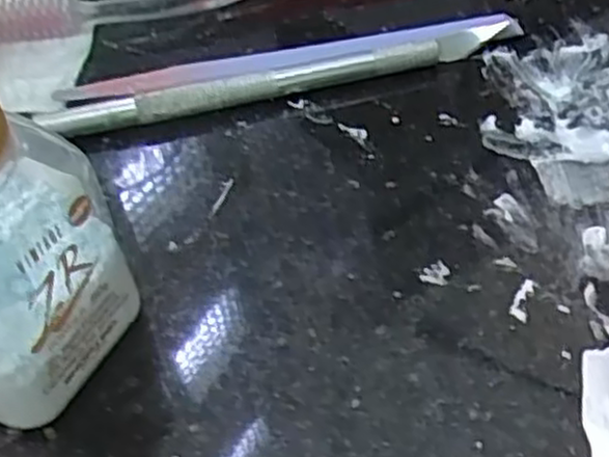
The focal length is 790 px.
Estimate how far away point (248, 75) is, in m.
0.22
